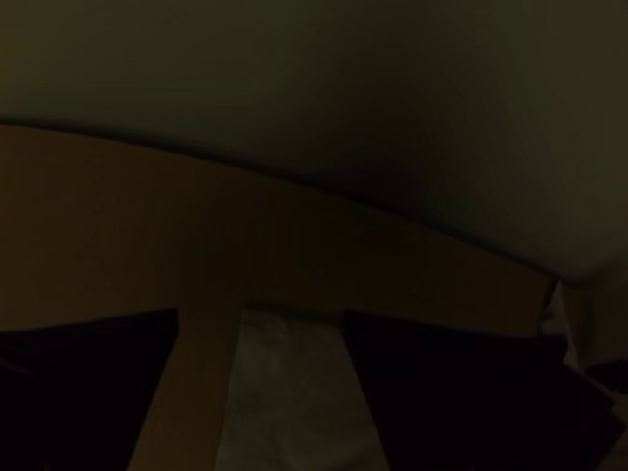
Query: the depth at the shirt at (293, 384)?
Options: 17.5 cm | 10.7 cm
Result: 17.5 cm
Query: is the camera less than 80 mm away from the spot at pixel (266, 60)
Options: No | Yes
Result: No
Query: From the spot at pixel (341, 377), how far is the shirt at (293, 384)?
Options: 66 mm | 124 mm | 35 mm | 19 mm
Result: 35 mm
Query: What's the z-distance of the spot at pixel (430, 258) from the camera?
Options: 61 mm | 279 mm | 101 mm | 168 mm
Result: 279 mm
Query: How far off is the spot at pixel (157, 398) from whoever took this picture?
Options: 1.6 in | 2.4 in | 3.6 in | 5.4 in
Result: 5.4 in
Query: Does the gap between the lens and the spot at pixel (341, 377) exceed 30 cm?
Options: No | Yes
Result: No
